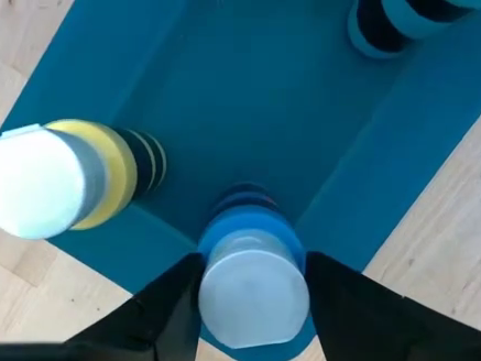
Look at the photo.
### what in-plane offset gets the end effector aligned with the yellow bottle at column 73, row 175 in the wrist cam view
44 mm left, then 33 mm up.

### Give the straight-line distance between the blue bottle at column 248, row 274 and the tool tip.
24 mm.

### For this image, determine the depth of the yellow bottle at column 73, row 175.
82 mm.

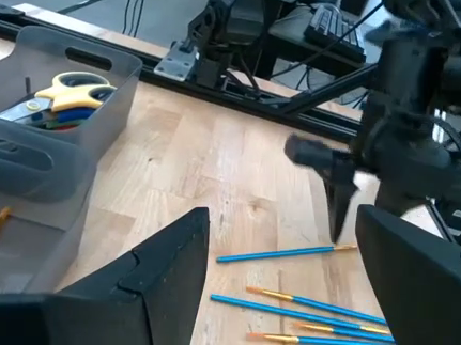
### what in-plane offset gets the end effector aligned with the brushes at column 308, row 301 in the wrist cam view
41 mm right, then 167 mm down.

### For this image, determine the depth of the brushes at column 308, row 301.
301 mm.

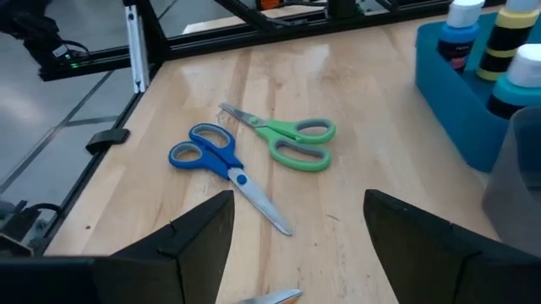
### For this image, determine the depth of the green scissors at column 291, row 138.
311 mm.

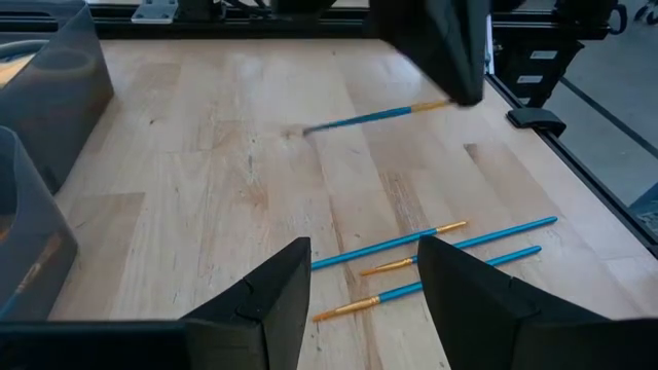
### For this image, determine the depth of the thin blue brush at column 375, row 116.
347 mm.

